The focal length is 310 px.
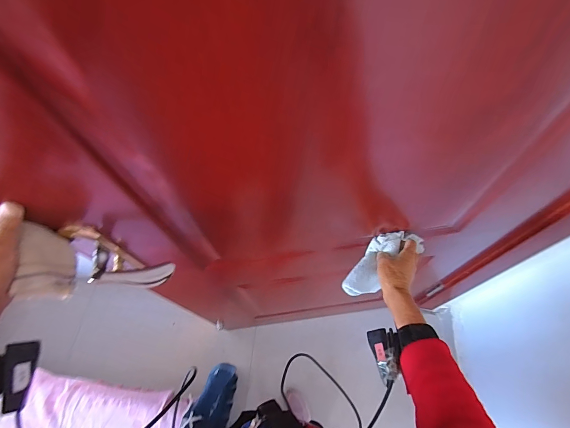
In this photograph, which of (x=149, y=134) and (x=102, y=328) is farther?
(x=102, y=328)

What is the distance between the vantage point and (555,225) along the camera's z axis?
62.4 centimetres

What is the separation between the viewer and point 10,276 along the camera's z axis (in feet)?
1.138

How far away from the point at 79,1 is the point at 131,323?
4.230 ft

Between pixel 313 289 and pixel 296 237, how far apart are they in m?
0.213

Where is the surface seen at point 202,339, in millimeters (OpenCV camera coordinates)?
(-356, 540, 1332)

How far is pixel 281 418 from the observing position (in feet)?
1.397

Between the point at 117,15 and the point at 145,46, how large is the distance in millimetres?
87

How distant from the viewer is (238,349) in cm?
130.1

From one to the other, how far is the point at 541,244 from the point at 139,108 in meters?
1.028

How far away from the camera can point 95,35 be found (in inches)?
24.20

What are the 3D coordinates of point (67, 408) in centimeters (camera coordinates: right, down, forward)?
(-60.3, 53.8, 85.2)

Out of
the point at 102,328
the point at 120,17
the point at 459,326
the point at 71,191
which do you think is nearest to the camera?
the point at 71,191

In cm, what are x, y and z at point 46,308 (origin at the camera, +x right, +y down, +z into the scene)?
(-99.7, 39.3, 128.4)

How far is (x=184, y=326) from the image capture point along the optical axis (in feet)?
4.445

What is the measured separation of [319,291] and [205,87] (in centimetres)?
81.5

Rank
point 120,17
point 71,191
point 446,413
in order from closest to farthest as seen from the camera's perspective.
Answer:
point 446,413, point 71,191, point 120,17

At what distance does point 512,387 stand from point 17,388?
1.112 m

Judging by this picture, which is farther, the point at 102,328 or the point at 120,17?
the point at 102,328

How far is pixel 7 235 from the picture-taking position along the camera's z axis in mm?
345

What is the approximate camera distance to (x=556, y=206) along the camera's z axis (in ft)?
1.890

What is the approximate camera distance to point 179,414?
836 mm

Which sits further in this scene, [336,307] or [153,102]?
[336,307]
